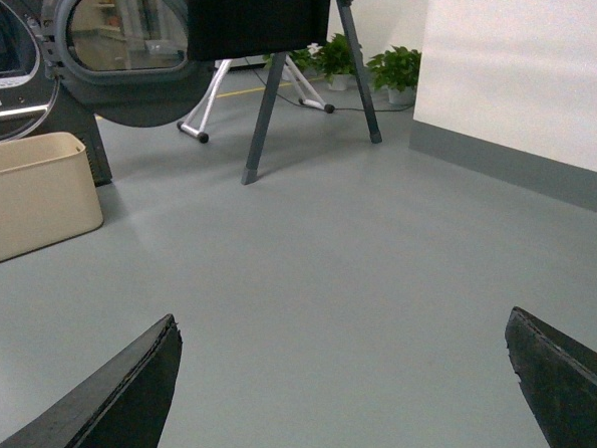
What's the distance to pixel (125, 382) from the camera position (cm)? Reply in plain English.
About 7.4 centimeters.

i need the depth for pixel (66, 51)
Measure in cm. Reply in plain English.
Its depth is about 111.6 centimeters.

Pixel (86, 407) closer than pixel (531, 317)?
Yes.

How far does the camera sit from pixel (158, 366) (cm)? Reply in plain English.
8.5 centimeters.

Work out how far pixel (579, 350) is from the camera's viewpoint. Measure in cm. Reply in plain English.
Roughly 8.1 centimeters from the viewpoint.

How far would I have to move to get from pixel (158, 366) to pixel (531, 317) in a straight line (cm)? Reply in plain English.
I'd say 8.5 centimeters.

